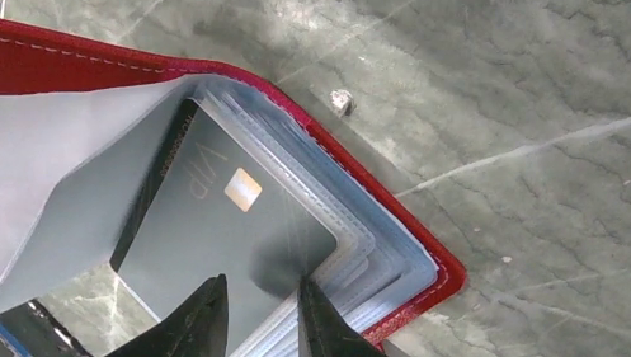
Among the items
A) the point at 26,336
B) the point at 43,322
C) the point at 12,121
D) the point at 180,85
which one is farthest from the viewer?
the point at 26,336

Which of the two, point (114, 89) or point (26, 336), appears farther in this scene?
point (26, 336)

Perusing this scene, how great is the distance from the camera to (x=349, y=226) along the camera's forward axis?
0.14 meters

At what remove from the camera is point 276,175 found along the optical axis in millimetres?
137

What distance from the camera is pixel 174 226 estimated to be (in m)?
0.17

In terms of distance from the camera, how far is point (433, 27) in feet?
0.40

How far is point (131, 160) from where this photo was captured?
0.15 meters

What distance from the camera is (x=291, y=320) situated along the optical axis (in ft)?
0.52

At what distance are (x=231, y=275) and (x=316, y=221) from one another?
39mm

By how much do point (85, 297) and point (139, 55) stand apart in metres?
0.17

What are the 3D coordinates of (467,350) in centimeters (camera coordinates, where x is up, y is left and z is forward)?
(-4.8, -4.3, 15.5)

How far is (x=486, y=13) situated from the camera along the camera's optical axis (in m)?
0.12

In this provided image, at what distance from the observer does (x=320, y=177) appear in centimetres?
14.0

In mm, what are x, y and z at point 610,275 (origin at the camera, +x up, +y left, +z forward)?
(-22, -66, 126)

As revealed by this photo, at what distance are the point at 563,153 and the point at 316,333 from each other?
0.212ft

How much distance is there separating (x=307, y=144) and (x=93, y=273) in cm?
15.1

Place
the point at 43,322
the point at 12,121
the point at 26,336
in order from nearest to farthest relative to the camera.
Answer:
1. the point at 12,121
2. the point at 43,322
3. the point at 26,336

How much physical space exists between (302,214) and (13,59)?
0.240 feet

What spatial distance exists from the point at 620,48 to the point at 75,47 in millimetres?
107

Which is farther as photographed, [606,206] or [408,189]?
[408,189]

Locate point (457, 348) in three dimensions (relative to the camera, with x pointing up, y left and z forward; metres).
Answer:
(-0.049, -0.040, 0.157)

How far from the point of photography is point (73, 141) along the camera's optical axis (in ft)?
0.41

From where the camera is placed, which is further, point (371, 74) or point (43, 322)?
point (43, 322)
